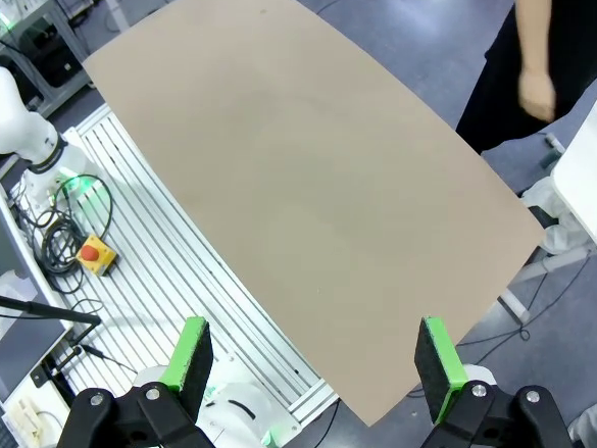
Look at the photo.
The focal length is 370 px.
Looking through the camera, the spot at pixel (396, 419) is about five feet away.
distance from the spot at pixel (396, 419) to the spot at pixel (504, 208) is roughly four feet
